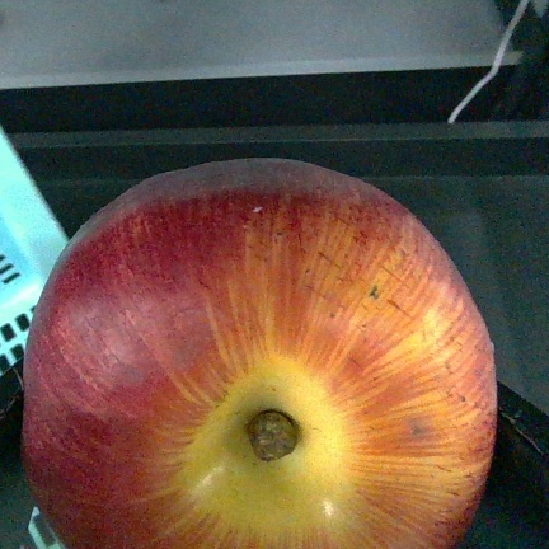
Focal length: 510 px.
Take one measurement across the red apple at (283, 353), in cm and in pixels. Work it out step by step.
Physical size ≈ 6.6 cm
Edges: (26, 353), (493, 353)
Size in pixels = 493 − 26 = 467 px
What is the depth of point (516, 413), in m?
0.075
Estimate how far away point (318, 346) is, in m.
0.062
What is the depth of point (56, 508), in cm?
6.8
